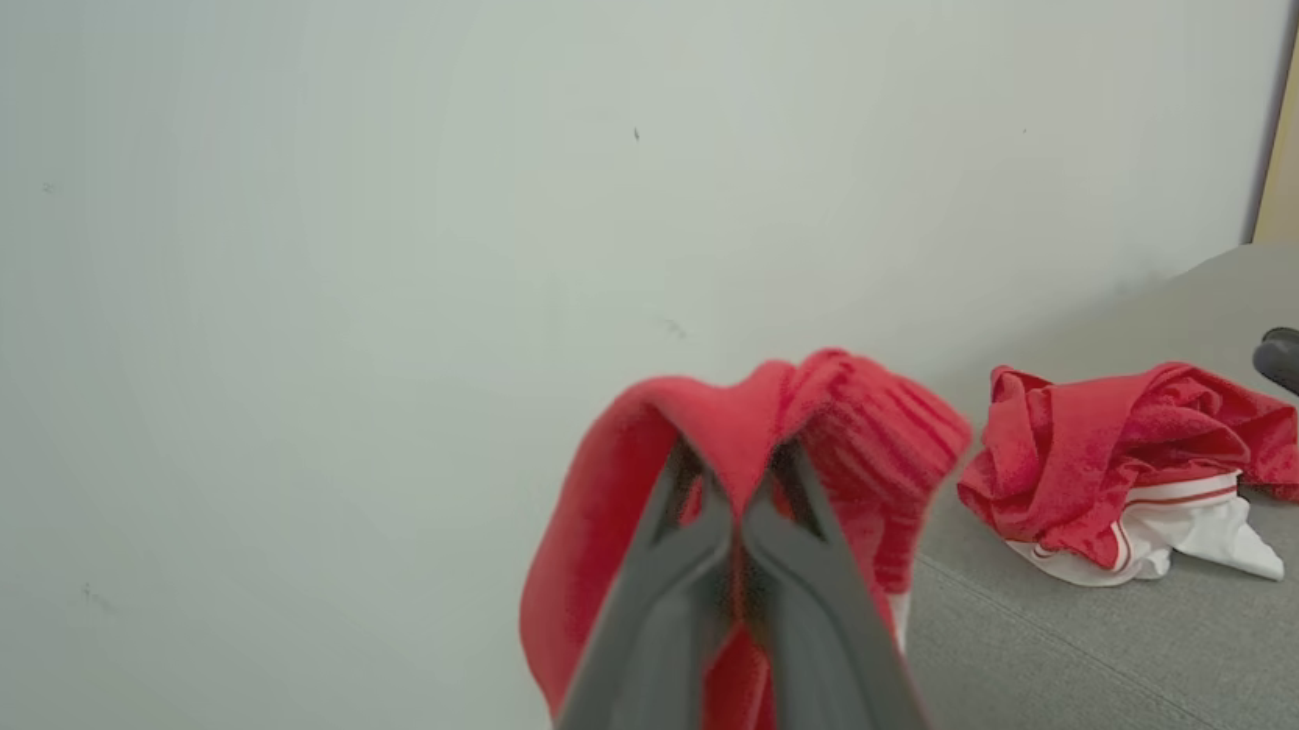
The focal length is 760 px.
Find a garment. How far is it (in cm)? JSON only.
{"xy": [1112, 462], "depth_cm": 48.6}
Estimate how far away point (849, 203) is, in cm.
78.8
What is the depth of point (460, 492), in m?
0.598
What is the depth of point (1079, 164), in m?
1.059
